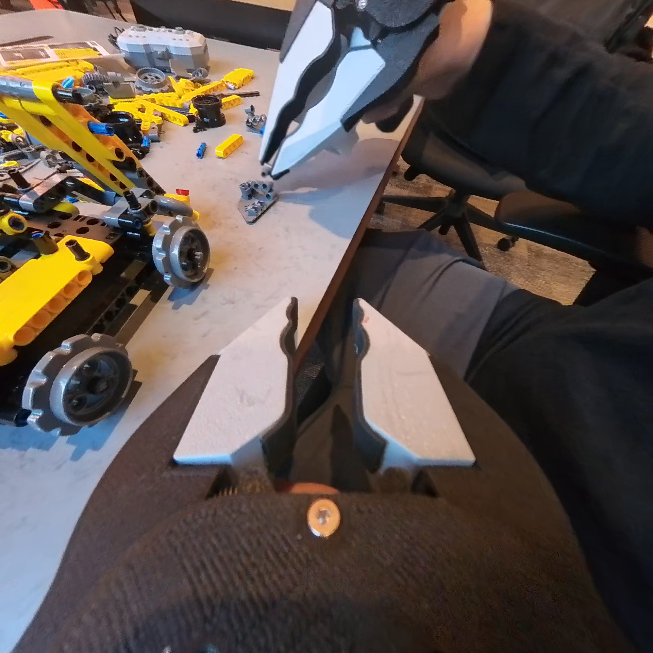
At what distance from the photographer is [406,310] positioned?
27.4 centimetres

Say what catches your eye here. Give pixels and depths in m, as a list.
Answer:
- desk (246,268): 0.182 m
- wheeled yellow model (63,282): 0.116 m

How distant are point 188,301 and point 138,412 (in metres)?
0.066

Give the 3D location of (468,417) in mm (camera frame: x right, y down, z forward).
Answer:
(38, 24, 73)

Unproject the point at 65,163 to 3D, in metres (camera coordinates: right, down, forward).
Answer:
(-0.220, -0.137, 0.231)

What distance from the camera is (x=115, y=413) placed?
12.5cm

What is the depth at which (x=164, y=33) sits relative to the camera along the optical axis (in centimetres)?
35.7

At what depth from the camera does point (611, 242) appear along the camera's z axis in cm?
28.4

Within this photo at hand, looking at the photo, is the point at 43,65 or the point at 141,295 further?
the point at 43,65

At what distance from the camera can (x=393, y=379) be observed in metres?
0.084

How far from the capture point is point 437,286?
0.292 metres

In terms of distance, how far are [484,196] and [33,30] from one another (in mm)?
1028

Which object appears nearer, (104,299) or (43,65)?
(104,299)

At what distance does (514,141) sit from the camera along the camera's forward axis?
249 mm

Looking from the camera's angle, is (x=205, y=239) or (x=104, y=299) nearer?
(x=104, y=299)

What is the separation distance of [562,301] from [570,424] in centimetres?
130.2

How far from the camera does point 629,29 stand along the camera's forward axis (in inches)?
23.04

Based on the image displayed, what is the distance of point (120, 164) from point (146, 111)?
208mm
